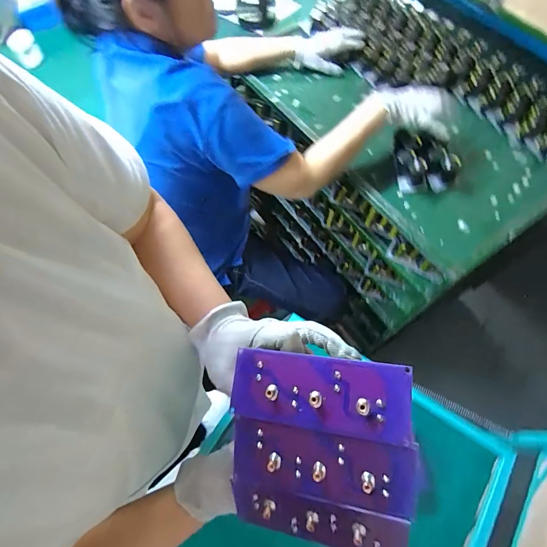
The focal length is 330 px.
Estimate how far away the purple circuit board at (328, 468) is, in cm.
25.1
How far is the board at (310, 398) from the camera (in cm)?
25.8
